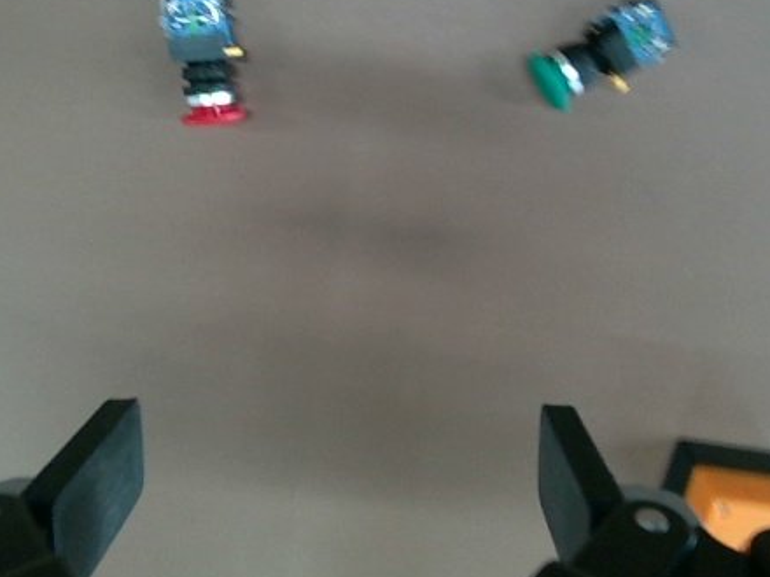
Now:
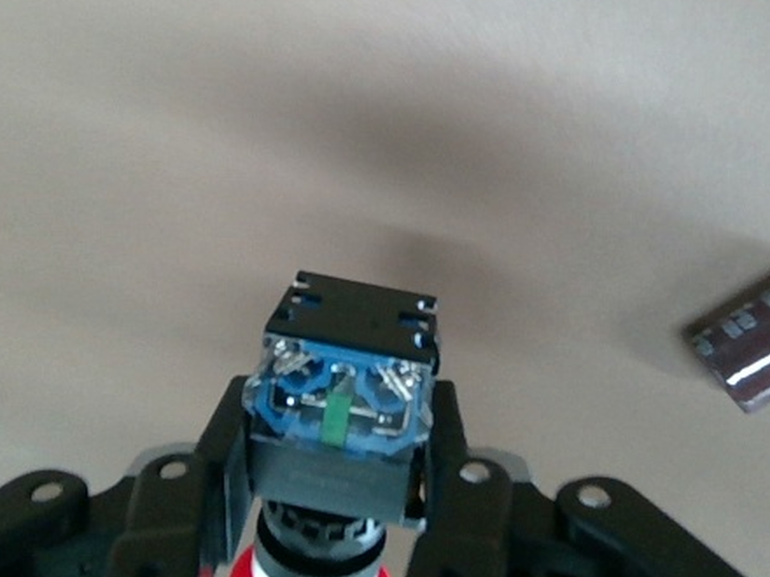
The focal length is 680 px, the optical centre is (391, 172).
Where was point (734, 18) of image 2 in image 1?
out of view
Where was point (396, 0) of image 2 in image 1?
out of view
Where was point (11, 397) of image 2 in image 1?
out of view
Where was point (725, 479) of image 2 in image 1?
[388, 16]
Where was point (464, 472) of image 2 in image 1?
on the gripper
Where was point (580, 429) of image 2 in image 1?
[296, 1]
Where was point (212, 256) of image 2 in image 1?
out of view
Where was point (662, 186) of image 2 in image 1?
out of view
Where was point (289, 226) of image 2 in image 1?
out of view
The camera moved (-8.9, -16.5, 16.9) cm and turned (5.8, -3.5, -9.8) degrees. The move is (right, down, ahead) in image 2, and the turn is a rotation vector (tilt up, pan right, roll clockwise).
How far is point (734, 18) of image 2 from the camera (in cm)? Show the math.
Same point in image 1: out of view, so can't triangulate
Estimated depth: about 22.3 cm
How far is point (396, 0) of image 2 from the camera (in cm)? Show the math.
Same point in image 1: out of view, so can't triangulate
Estimated depth: about 23.4 cm
